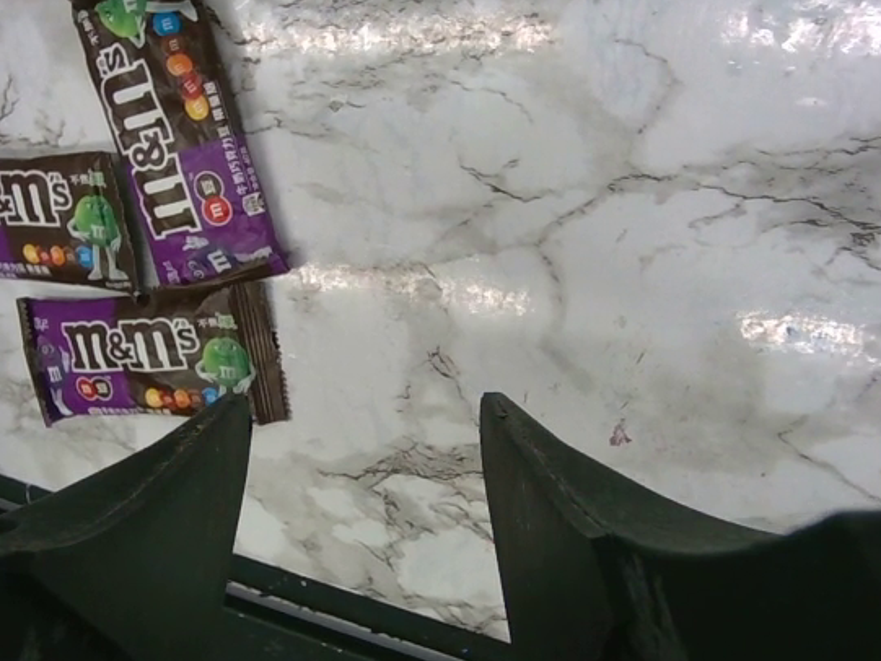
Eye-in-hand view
> How much left-right adjustment before the fingers are lined up with the packet seen at [140, 13]?
0.079 metres to the left, roughly.
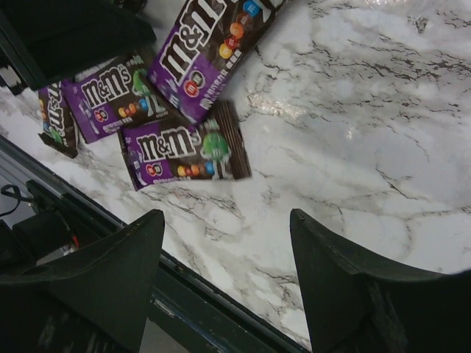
> How much left-right adjustment before the fingers are lined up with the packet seen at [163, 151]?
0.058 metres to the left, roughly.
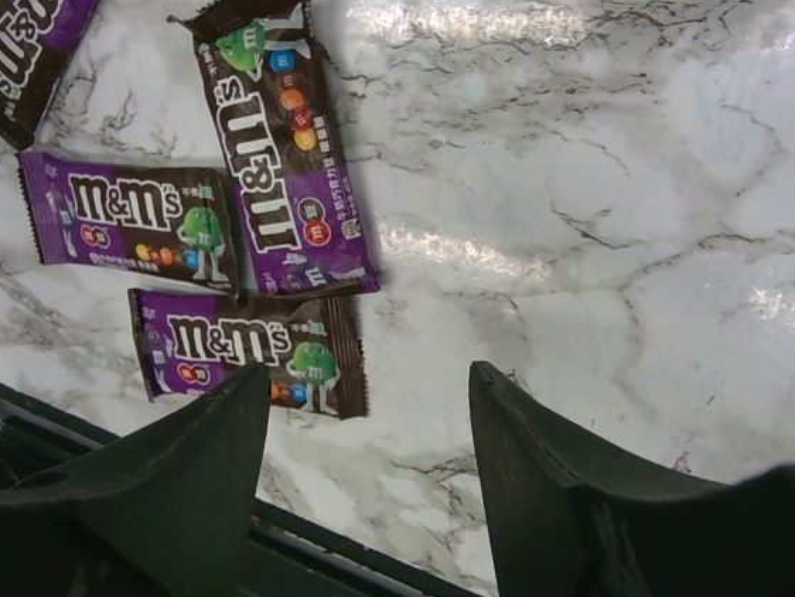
> How much left-right adjustment before the fingers are lined up with the packet seen at [193, 338]?
0.093 metres to the left, roughly.
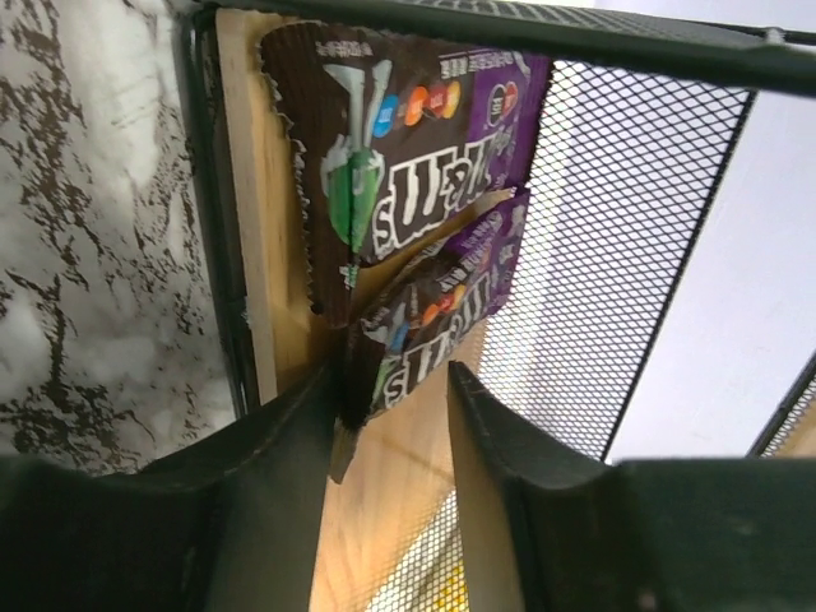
> How much left-right adjustment before the fingers are lined up with the packet seen at [406, 126]?
0.005 metres to the right, roughly.
